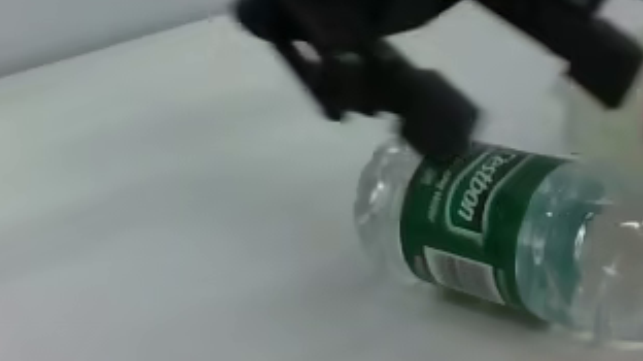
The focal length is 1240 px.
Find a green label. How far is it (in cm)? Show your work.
Pixel: (462, 213)
Edges: (454, 289), (494, 146)
Size in the image = √((494 - 454)² + (289 - 146)²) = 148 px
True size ≈ 5.6 cm
Distance from the camera = focal length × true size / size in the image = 1240 × 5.6 / 148 = 46.9 cm
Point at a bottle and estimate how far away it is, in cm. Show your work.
Pixel: (555, 240)
Edges: (576, 330), (622, 180)
Size in the image = √((622 - 576)² + (330 - 180)²) = 157 px
True size ≈ 5.6 cm
Distance from the camera = focal length × true size / size in the image = 1240 × 5.6 / 157 = 44.2 cm
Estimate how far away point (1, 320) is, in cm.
55.4
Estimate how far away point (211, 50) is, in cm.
85.8
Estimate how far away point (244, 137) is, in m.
0.702
